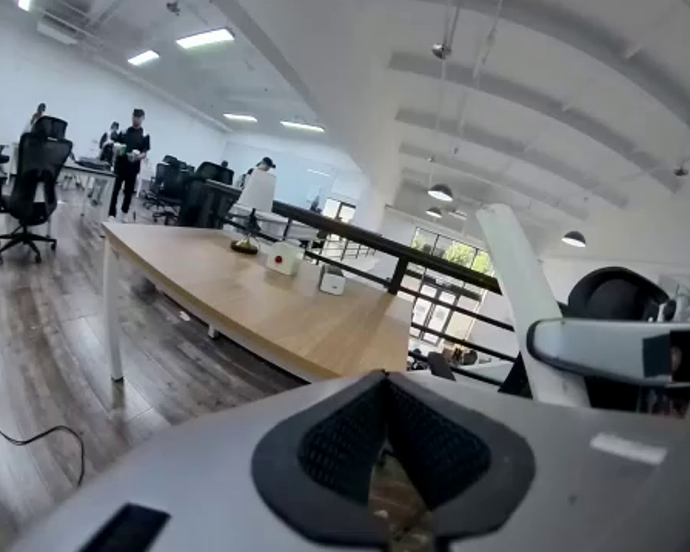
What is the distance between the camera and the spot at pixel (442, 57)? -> 5.0 feet.
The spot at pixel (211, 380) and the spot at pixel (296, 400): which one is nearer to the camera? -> The closer one is the spot at pixel (296, 400).
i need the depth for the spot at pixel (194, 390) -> Looks like 3.7 feet.
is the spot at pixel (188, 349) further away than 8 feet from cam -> No
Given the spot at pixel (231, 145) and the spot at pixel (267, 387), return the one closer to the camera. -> Looks like the spot at pixel (267, 387).
